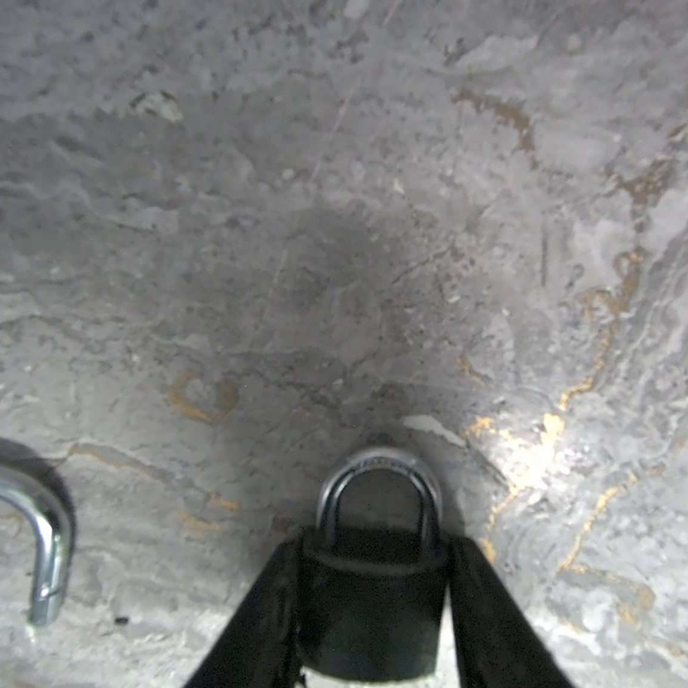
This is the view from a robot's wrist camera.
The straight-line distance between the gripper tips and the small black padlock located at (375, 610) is 12 millimeters.
